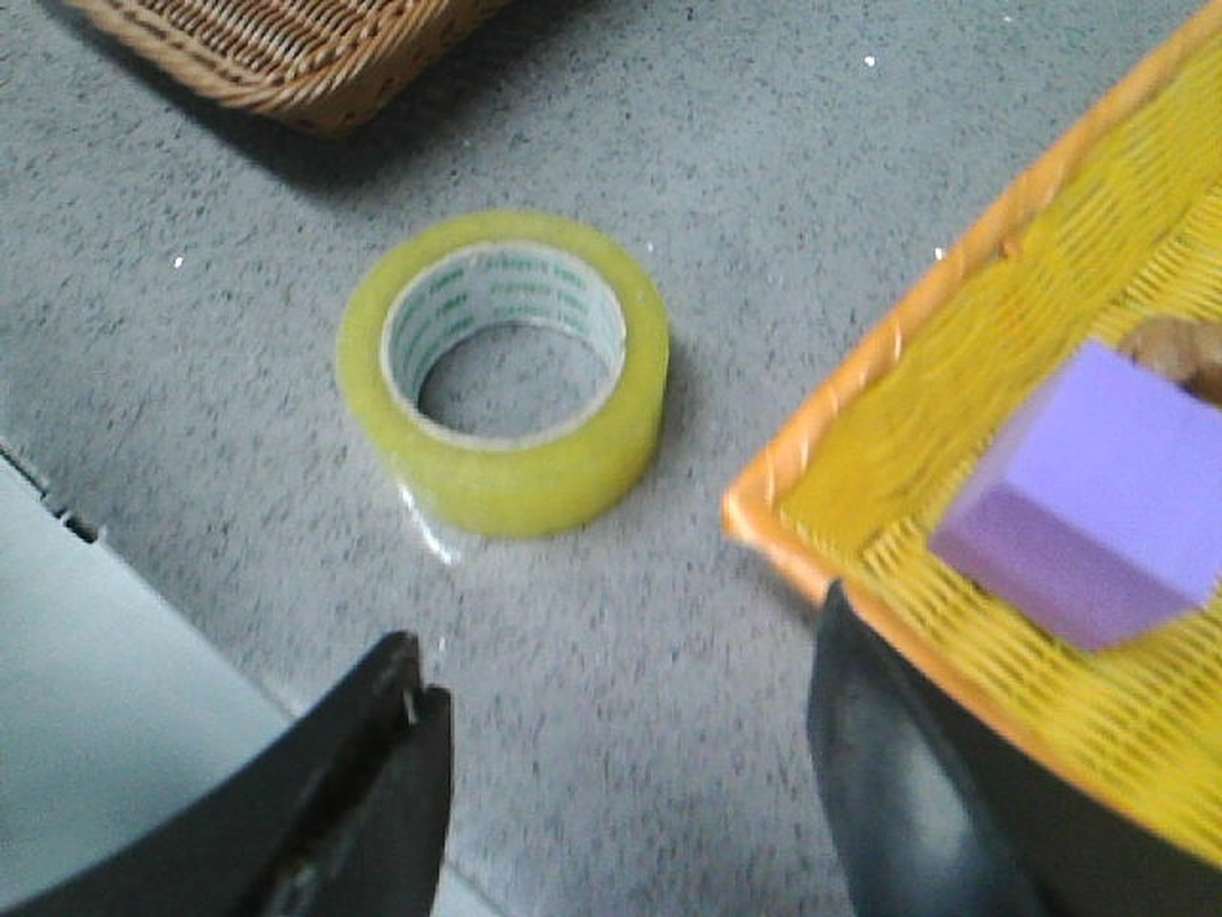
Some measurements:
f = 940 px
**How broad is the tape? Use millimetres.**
107

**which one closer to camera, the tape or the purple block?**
purple block

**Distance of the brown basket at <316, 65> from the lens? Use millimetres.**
342

